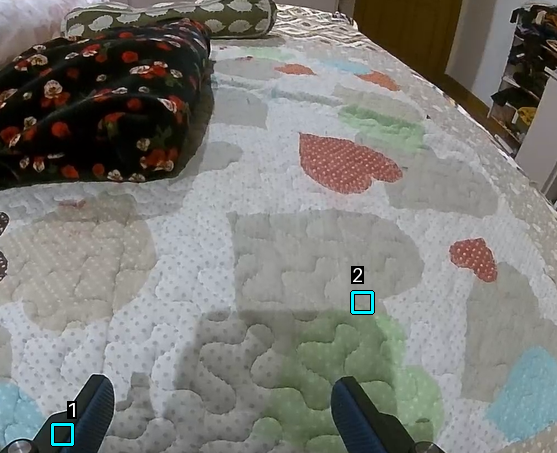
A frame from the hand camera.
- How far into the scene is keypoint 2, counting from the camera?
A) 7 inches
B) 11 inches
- A
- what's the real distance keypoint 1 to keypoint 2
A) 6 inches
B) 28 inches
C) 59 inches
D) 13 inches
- A
